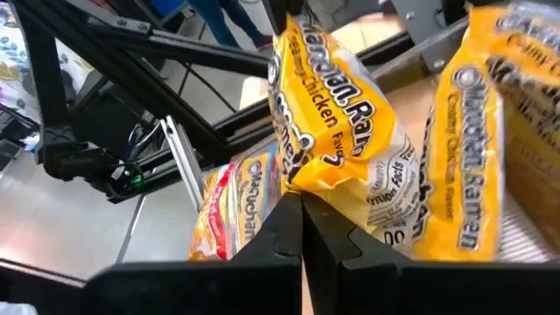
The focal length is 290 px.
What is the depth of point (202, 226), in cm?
31.2
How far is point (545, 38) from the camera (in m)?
0.147
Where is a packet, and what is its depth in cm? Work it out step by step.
Location: (348, 154)
Opposite edges: (279, 143), (396, 120)
Size in the image = sqrt((396 - 279)^2 + (143 - 120)^2) = 119 px
True size: about 4.5 cm
Distance = focal length * true size / size in the image = 290 * 4.5 / 119 = 11.0 cm
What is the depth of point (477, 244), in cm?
11.6
